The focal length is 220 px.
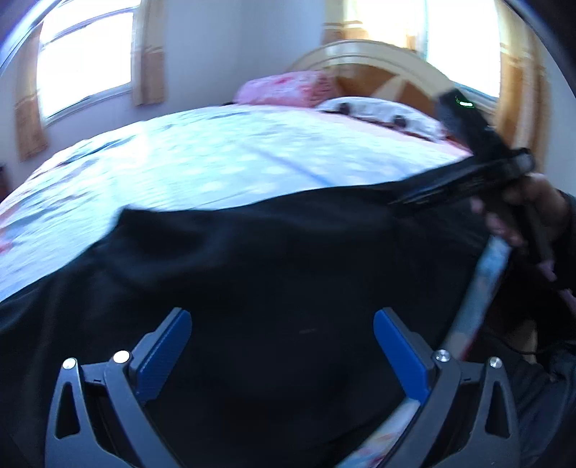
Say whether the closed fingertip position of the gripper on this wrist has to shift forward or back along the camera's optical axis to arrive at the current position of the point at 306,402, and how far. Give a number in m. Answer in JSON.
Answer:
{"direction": "back", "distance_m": 0.036}

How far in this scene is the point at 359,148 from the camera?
1.382 feet

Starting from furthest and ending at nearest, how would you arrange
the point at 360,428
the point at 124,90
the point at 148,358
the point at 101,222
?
the point at 124,90
the point at 101,222
the point at 360,428
the point at 148,358

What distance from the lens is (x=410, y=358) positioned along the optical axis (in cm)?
6.5

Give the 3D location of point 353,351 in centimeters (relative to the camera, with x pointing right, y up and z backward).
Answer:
(4.5, -6.4, -12.0)

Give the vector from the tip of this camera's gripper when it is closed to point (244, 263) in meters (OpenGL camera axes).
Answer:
(-0.024, 0.024, -0.016)

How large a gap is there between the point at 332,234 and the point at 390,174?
8.63 inches

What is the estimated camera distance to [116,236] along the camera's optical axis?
137 mm

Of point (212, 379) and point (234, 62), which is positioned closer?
point (212, 379)

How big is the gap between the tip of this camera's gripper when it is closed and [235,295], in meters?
0.028

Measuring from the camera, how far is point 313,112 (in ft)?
2.796

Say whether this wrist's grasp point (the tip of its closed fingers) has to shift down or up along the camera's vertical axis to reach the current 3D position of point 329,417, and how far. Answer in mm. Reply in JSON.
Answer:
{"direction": "down", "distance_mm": 55}

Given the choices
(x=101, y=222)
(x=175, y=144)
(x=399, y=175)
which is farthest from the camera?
(x=175, y=144)

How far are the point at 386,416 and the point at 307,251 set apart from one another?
5.15 inches

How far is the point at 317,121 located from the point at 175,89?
1.788 m

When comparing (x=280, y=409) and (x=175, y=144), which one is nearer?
(x=280, y=409)

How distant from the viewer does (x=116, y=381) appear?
1.80 inches

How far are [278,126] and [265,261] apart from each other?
20.46 inches

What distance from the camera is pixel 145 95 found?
1317mm

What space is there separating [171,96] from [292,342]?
2330mm

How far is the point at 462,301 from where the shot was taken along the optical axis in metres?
0.150

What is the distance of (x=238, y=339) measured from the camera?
11.6 cm

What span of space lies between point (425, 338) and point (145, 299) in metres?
0.194

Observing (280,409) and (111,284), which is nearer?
(280,409)

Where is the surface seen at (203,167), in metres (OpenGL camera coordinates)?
(-0.116, 0.119, -0.304)

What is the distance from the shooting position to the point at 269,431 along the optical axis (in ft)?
0.265

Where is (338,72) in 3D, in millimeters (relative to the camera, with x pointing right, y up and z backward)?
(390, 1164, -1099)
